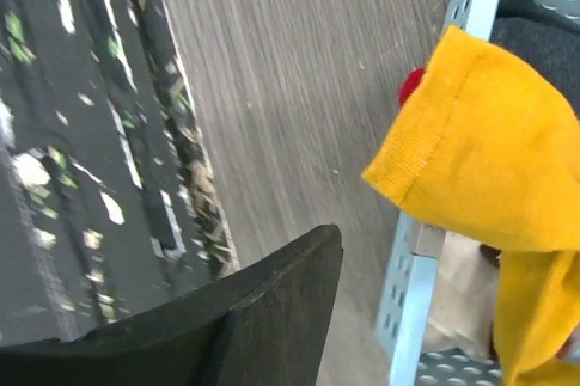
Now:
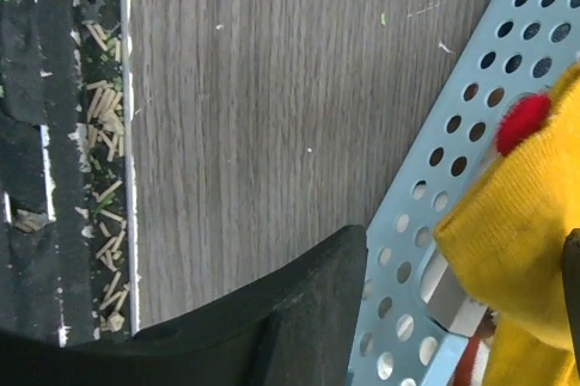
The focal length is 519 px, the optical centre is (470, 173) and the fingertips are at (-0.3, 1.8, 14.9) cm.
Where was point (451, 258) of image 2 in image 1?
[382, 192]
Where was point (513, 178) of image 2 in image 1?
[408, 125]
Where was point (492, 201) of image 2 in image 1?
[396, 144]
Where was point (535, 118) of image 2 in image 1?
[415, 82]
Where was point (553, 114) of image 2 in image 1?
[424, 73]
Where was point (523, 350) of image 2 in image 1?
[520, 277]
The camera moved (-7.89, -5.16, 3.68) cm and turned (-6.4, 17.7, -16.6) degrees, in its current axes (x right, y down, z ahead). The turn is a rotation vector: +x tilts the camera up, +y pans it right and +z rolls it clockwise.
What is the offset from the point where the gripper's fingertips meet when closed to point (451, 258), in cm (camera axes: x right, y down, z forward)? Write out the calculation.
Same point in image 1: (382, 192)
Lens distortion: small
Without the rotation = (382, 192) rotated by (6.4, -17.7, 16.6) degrees = (210, 79)
Disparity in x = 210 - 451 = -241 px
Pixels from centre = 210 - 470 = -260 px
Depth = (focal length · move right - pixels from centre · move ahead) / disparity = (519 · (-7.89) - (-260) · 3.68) / (-241) = (-4094.91 - (-956.8)) / (-241) = -3138.11 / (-241) = 13.0 cm
Right of the camera = (x - centre x) · depth / focal length = (451 - 470) · 13.0 / 519 = -0.5 cm
Down from the camera = (y - centre y) · depth / focal length = (258 - 173) · 13.0 / 519 = 2.1 cm
Offset = (right, down, depth) - fingertips = (-0.5, 2.1, 13.0) - (-0.3, 1.8, 14.9) = (-0.2, 0.3, -1.9) cm
Between the fingers? maybe
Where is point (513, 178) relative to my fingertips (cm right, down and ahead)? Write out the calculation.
Same point in image 1: (408, 125)
Lens distortion: small
Without the rotation = (408, 125) rotated by (6.4, -17.7, 16.6) degrees = (261, 17)
Disparity in x = 261 - 513 = -252 px
Pixels from centre = 261 - 470 = -209 px
Depth = (focal length · move right - pixels from centre · move ahead) / disparity = (519 · (-7.89) - (-209) · 3.68) / (-252) = (-4094.91 - (-769.12)) / (-252) = -3325.79 / (-252) = 13.2 cm
Right of the camera = (x - centre x) · depth / focal length = (513 - 470) · 13.2 / 519 = 1.1 cm
Down from the camera = (y - centre y) · depth / focal length = (178 - 173) · 13.2 / 519 = 0.1 cm
Offset = (right, down, depth) - fingertips = (1.1, 0.1, 13.2) - (-0.3, 1.8, 14.9) = (1.4, -1.7, -1.7) cm
Between the fingers? no
